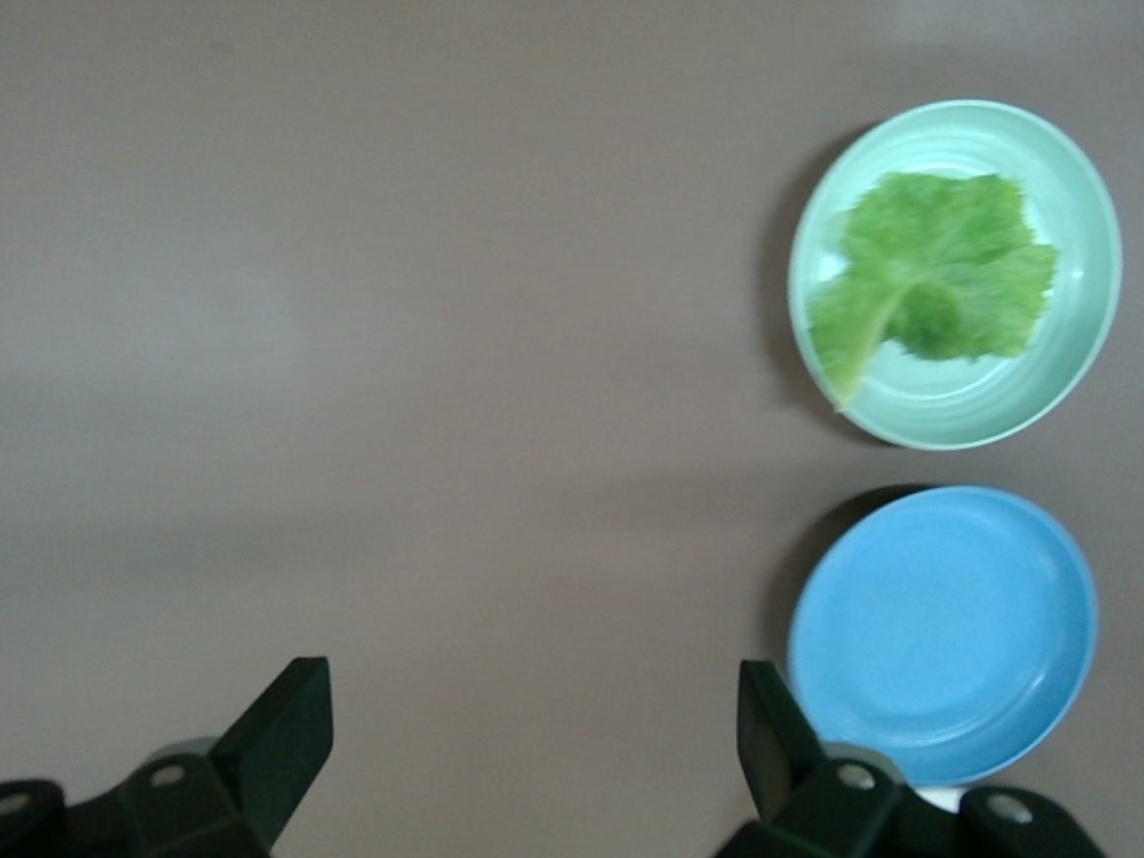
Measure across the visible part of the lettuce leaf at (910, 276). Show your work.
Actual span: about 14.1 cm
Edge pixels: (809, 307), (1033, 240)
Span in the image = sqrt((1033 - 809)^2 + (307 - 240)^2) = 234 px
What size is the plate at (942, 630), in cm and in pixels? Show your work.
Actual span: about 18.6 cm
Edge pixels: (885, 754), (1012, 496)
Span in the image = sqrt((1012 - 885)^2 + (754 - 496)^2) = 288 px
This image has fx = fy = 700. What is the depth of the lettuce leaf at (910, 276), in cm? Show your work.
Distance from the camera = focal length * actual span / span in the image = 700 * 14.1 / 234 = 42.2 cm
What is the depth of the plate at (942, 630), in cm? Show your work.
Distance from the camera = focal length * actual span / span in the image = 700 * 18.6 / 288 = 45.2 cm
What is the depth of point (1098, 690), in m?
0.471
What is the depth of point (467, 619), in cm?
42.8
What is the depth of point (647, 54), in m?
0.393
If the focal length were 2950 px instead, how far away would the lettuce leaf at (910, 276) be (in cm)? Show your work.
Distance from the camera = focal length * actual span / span in the image = 2950 * 14.1 / 234 = 177.8 cm
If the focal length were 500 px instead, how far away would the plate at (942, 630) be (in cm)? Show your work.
Distance from the camera = focal length * actual span / span in the image = 500 * 18.6 / 288 = 32.3 cm
